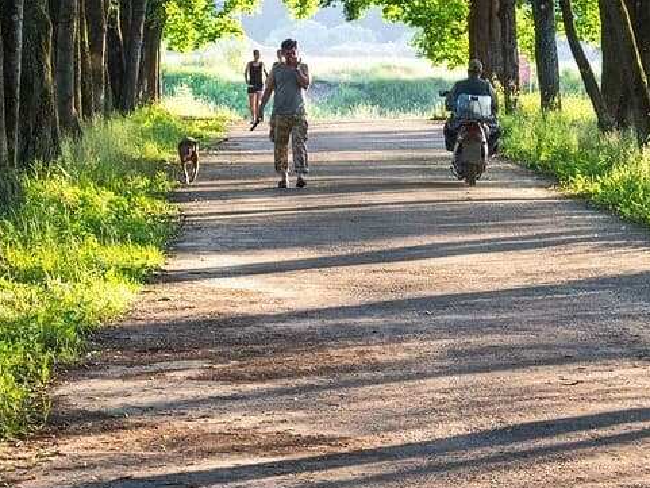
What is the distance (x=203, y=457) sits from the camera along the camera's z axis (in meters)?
9.20

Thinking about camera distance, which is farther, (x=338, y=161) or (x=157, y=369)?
(x=338, y=161)

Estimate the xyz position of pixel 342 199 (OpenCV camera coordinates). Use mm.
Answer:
(232, -583, 24945)

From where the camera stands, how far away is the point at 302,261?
57.8 ft

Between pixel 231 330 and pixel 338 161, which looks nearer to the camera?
pixel 231 330

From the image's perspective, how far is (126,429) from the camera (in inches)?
389

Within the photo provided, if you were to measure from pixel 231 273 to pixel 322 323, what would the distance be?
318 cm

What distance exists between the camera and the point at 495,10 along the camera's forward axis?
165 ft

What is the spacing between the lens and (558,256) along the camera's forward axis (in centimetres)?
1769

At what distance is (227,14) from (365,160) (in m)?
35.4

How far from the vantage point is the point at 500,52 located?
163 feet

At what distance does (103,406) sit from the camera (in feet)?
34.5

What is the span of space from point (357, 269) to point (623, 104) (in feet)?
50.3

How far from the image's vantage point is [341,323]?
44.5 ft

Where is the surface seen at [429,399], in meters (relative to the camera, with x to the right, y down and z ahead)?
(0.58, 0.87, 10.59)

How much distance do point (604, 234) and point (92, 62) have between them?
19.3m

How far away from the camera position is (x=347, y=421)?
395 inches

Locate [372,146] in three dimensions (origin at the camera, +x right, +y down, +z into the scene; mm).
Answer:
(1002, -2054, 40246)

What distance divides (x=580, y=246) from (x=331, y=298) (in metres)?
4.31

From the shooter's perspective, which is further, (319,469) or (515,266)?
(515,266)

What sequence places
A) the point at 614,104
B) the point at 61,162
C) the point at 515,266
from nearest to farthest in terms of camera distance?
the point at 515,266 → the point at 61,162 → the point at 614,104

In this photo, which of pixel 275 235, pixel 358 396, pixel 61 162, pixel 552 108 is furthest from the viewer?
pixel 552 108

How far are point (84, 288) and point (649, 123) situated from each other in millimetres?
16131
